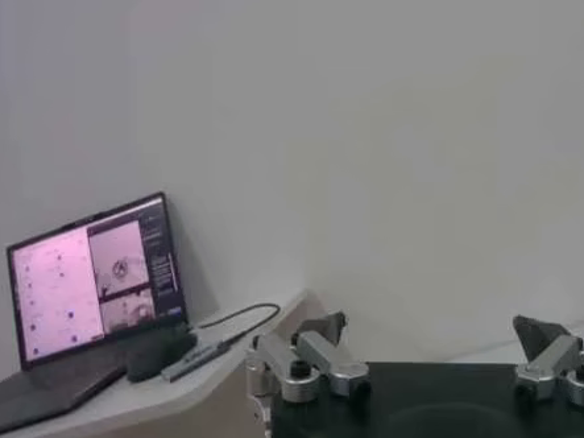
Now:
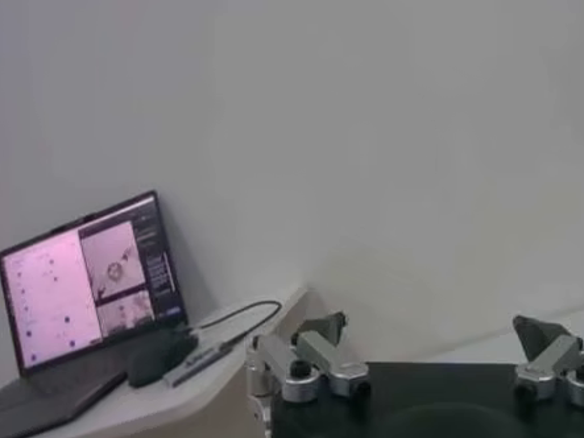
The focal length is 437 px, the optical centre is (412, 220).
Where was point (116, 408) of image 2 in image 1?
[114, 401]
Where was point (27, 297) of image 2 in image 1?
[33, 291]
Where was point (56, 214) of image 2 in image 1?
[61, 212]
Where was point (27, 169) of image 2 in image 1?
[41, 166]
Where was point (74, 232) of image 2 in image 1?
[83, 230]
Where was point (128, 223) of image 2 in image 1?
[136, 223]
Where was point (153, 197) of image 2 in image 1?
[161, 198]
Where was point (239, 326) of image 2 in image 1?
[238, 326]
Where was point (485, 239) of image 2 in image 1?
[484, 251]
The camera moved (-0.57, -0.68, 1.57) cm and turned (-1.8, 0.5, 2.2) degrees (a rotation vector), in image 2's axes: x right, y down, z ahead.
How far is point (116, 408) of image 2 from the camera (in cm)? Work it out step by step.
Same point in image 1: (114, 401)
Lens distortion: small
With the camera's turn undone = (114, 401) rotated by (1.8, -0.5, -2.2) degrees = (119, 397)
Disparity in y = 397 - 408 = -11 px
Pixels from centre = 397 - 220 = 177 px
Depth = (focal length × move down - pixels from centre × move ahead) / disparity = (437 × (-0.68) - 177 × 1.57) / (-11) = (-297.16 - 277.89) / (-11) = -575.05 / (-11) = 52.3 cm
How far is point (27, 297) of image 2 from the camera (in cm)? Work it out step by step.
Same point in image 1: (33, 291)
Lens distortion: small
With the camera's turn undone = (33, 291) rotated by (1.8, -0.5, -2.2) degrees = (31, 292)
Disparity in y = 292 - 297 = -5 px, too small to triangulate
Depth ≈ 86.8 cm
